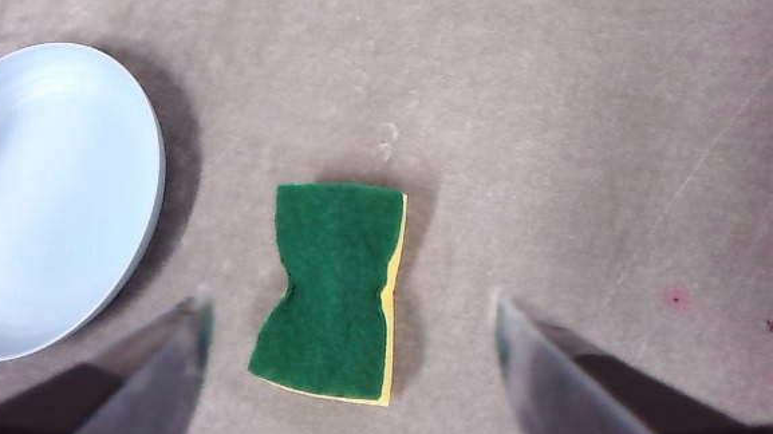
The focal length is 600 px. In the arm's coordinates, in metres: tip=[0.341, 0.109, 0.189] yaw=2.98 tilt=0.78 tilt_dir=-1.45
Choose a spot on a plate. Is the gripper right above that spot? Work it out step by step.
Plate: at (42, 164)
Spot straight below the gripper: (448, 371)
Offset right in the picture ≈ -0.252 m
Offset up in the picture ≈ 0.129 m
Picture right, in the arm's axes = (cos(yaw), sin(yaw)) = (cos(2.98), sin(2.98)) = (-0.987, 0.161)
Picture up, in the arm's axes = (-sin(yaw), cos(yaw)) = (-0.161, -0.987)
Move = offset right · picture right + offset up · picture up = -0.252 · (-0.987, 0.161) + 0.129 · (-0.161, -0.987) = (0.228, -0.168) m
Target = tip + move = (0.341, 0.109) + (0.228, -0.168) = (0.569, -0.059) m
Distance to move = √(0.228² + (-0.168)²) = 0.283 m
Lined up (within 0.02 m)? 0.283 ≥ 0.02, so no
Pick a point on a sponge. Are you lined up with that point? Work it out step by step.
Sponge: at (324, 342)
Spot straight below the gripper: (448, 371)
Offset right in the picture ≈ -0.052 m
Offset up in the picture ≈ 0.011 m
Picture right, in the arm's axes = (cos(yaw), sin(yaw)) = (cos(2.98), sin(2.98)) = (-0.987, 0.161)
Picture up, in the arm's axes = (-sin(yaw), cos(yaw)) = (-0.161, -0.987)
Move = offset right · picture right + offset up · picture up = -0.052 · (-0.987, 0.161) + 0.011 · (-0.161, -0.987) = (0.050, -0.019) m
Target = tip + move = (0.341, 0.109) + (0.050, -0.019) = (0.391, 0.090) m
Distance to move = √(0.050² + (-0.019)²) = 0.053 m
Lined up (within 0.02 m)? 0.053 ≥ 0.02, so no
